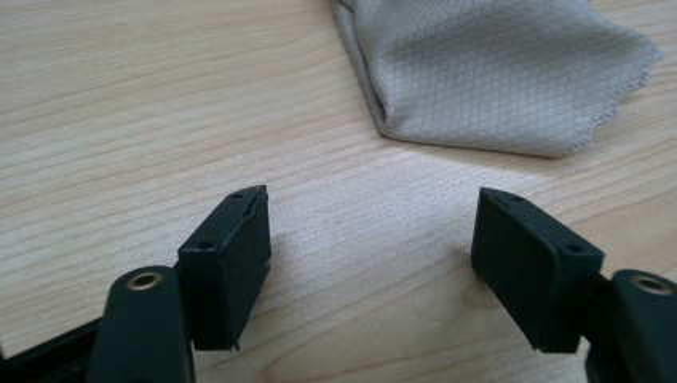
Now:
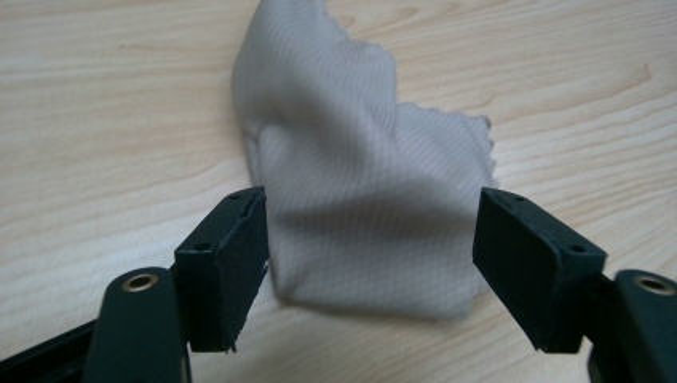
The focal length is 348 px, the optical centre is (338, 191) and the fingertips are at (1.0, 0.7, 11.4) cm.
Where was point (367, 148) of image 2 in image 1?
out of view
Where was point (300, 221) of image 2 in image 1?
[407, 49]
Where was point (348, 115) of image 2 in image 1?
out of view
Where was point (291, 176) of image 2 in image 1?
[396, 13]
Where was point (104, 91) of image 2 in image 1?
out of view
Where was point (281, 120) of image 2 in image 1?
out of view
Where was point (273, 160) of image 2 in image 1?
[372, 12]
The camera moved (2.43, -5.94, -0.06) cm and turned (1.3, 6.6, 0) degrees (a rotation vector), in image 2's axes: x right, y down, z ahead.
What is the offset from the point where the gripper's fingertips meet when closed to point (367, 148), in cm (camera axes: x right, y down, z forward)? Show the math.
In image 1: out of view, so can't triangulate
Depth by eye: about 12.5 cm
Right of the camera = (x - centre x) * depth / focal length = (367 - 338) * 12.5 / 348 = 1.0 cm
Down from the camera = (y - centre y) * depth / focal length = (148 - 191) * 12.5 / 348 = -1.5 cm
From the fingertips = (right, down, depth) - fingertips = (1.0, -1.5, 12.5) - (1.0, 0.7, 11.4) = (0.0, -2.2, 1.1) cm
If I closed now, would that point be between the fingertips? no
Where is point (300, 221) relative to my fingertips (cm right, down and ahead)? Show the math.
In image 1: (407, 49)
Lens distortion: small
Corrected for the turn = (407, 49) rotated by (-1.3, -6.6, 0) degrees = (366, 60)
Disparity in y = 60 - 221 = -161 px
Pixels from centre = 60 - 191 = -131 px
Depth = (focal length * move down - pixels from centre * move ahead) / disparity = (348 * (-5.94) - (-131) * (-0.06)) / (-161) = (-2067.12 - 7.86) / (-161) = -2074.98 / (-161) = 12.9 cm
Right of the camera = (x - centre x) * depth / focal length = (300 - 338) * 12.9 / 348 = -1.4 cm
Down from the camera = (y - centre y) * depth / focal length = (221 - 191) * 12.9 / 348 = 1.1 cm
From the fingertips = (right, down, depth) - fingertips = (-1.4, 1.1, 12.9) - (1.0, 0.7, 11.4) = (-2.4, 0.4, 1.5) cm
If I closed now, would that point be between the fingertips? maybe
